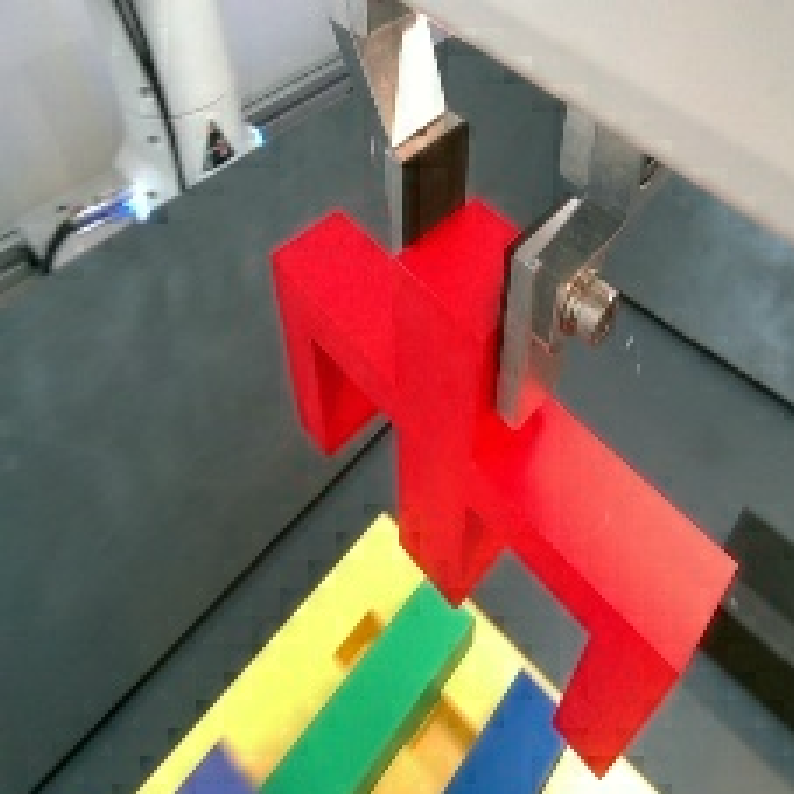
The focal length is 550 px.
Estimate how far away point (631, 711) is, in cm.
14.6
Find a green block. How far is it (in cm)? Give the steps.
Location: (330, 771)
Edges: (334, 699), (402, 748)
Size in the image = sqrt((402 - 334)^2 + (748 - 699)^2) = 84 px
Physical size ≈ 4.4 cm
Depth = focal length * physical size / size in the image = 550 * 4.4 / 84 = 28.8 cm
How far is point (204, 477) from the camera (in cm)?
41.6
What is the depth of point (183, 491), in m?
0.407
